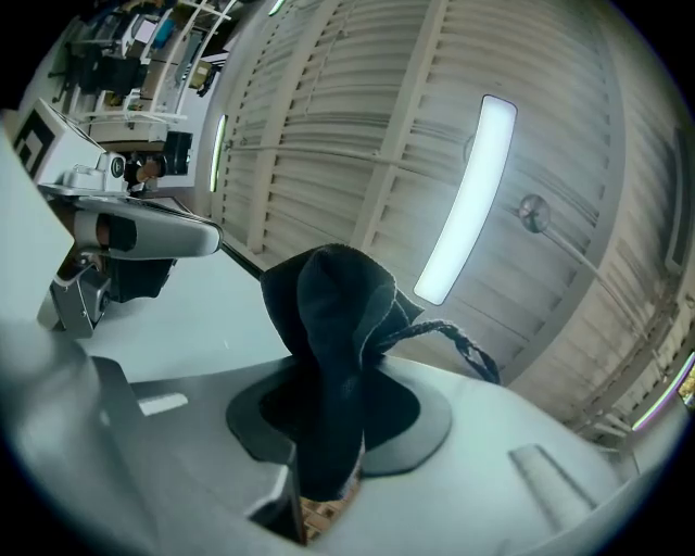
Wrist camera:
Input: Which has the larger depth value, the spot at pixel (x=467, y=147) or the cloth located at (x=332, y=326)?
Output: Probably the spot at pixel (x=467, y=147).
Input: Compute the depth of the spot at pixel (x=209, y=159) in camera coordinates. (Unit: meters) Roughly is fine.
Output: Depth: 1.99 meters.
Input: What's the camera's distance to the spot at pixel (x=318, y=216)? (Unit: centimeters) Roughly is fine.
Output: The camera is 145 centimeters from the spot at pixel (x=318, y=216).
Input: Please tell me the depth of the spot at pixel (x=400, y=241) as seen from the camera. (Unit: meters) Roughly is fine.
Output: Somewhere near 1.12 meters.
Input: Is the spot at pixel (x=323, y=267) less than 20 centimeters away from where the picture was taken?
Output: yes
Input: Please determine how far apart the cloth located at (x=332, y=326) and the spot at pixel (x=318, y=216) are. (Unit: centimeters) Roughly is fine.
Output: It comes to 149 centimeters.
